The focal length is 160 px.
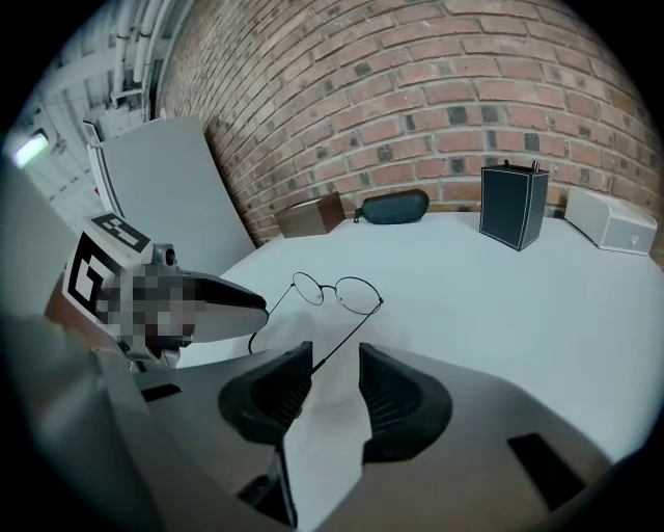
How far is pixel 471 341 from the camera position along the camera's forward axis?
110mm

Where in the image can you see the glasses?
(339, 292)

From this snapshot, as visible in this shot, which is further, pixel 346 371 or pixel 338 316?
pixel 338 316

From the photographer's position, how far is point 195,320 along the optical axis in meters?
0.102

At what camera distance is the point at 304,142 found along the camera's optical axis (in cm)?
42.2

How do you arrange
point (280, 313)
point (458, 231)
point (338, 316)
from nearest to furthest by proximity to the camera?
1. point (338, 316)
2. point (280, 313)
3. point (458, 231)

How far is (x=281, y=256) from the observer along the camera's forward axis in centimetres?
42.1

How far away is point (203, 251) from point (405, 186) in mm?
848

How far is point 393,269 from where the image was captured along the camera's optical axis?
23.1 cm

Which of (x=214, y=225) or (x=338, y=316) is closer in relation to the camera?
(x=338, y=316)

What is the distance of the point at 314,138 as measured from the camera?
0.400 meters

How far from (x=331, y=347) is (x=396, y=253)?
0.189 m

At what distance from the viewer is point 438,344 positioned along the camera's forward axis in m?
0.123

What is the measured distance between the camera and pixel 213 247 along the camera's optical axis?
63.9 centimetres

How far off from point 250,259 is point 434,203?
0.589 meters

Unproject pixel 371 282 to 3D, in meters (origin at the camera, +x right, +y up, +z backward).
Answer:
(0.053, -0.023, -0.224)

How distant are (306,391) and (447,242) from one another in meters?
0.292

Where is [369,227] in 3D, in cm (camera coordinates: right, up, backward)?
(8.9, 10.2, -39.5)
